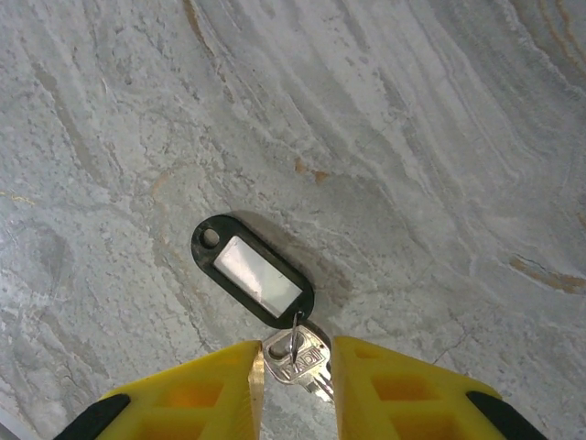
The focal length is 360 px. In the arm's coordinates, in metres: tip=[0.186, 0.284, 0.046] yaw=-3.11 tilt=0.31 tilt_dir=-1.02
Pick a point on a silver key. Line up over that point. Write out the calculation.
Silver key: pixel (309, 357)
Spot straight below the gripper: (311, 308)
Gap right in the image ≈ -0.002 m
Gap up in the image ≈ -0.020 m
Image right, in the arm's axes = (cos(yaw), sin(yaw)) = (cos(-3.11), sin(-3.11)) = (-1.000, -0.032)
Image up, in the arm's axes = (-sin(yaw), cos(yaw)) = (0.032, -1.000)
Move = gap right × image right + gap up × image up = -0.002 × (-1.000, -0.032) + (-0.020) × (0.032, -1.000) = (0.001, 0.020) m
New position = tip + move = (0.186, 0.284) + (0.001, 0.020) = (0.187, 0.304) m
Length of the move = √(0.001² + 0.020²) = 0.02002 m
Lined up before moving (within 0.02 m)? 0.02002 ≥ 0.02, so no
